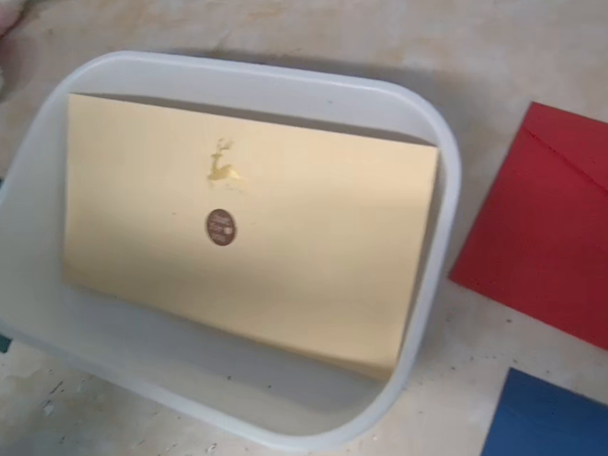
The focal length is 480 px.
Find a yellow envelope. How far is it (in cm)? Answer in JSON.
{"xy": [250, 225], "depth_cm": 27.2}
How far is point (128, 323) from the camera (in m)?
0.306
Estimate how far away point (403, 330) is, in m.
0.249
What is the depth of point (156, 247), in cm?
29.7
